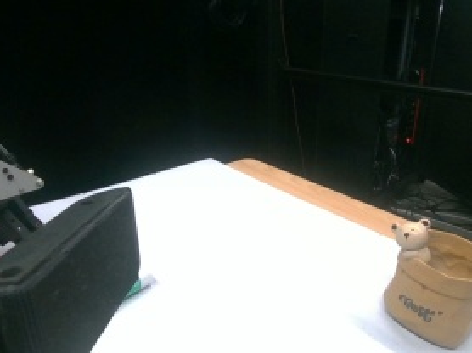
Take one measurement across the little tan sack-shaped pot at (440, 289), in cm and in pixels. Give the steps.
Real span ≈ 9.8 cm
Edge pixels: (407, 328), (454, 234)
Apparent span = √((454 − 407)² + (328 − 234)²) = 105 px
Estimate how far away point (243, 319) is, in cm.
34.9
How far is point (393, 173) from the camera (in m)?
1.959
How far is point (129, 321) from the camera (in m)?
0.344
